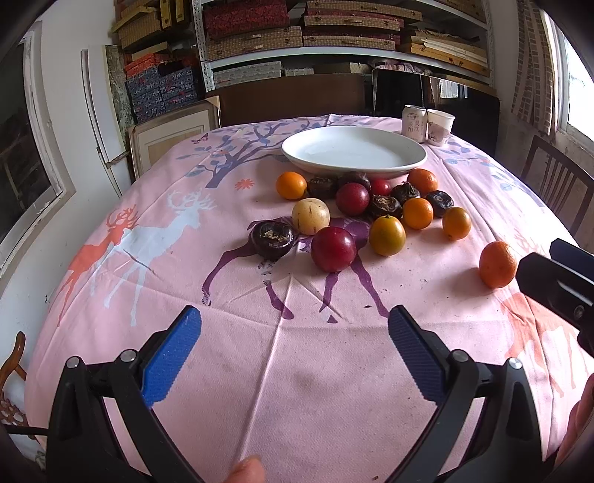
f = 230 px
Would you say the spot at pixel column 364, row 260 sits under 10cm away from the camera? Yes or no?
no
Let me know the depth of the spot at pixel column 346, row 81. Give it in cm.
99.9cm
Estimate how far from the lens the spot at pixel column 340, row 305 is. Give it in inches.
7.0in
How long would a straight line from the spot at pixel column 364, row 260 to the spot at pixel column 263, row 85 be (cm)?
123.0cm
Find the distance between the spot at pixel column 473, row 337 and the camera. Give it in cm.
13.0cm
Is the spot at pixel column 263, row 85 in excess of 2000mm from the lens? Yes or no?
no
